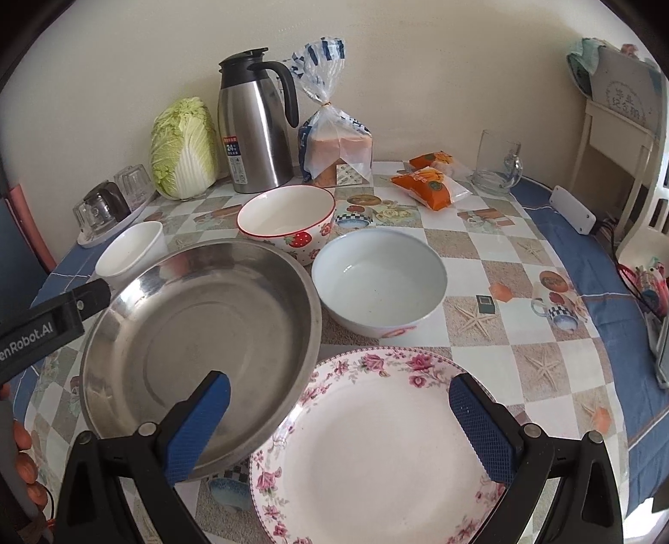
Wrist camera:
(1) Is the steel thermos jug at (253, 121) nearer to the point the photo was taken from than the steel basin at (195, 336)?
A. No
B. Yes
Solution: A
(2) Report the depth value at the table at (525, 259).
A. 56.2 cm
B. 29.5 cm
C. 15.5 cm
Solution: B
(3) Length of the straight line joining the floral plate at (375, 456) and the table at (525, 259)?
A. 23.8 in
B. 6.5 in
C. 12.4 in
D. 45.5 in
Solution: C
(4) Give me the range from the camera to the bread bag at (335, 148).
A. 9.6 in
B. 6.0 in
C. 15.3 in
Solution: C
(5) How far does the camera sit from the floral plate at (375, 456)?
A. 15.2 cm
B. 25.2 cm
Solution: A
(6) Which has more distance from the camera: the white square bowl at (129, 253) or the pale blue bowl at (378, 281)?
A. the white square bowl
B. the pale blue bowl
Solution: A
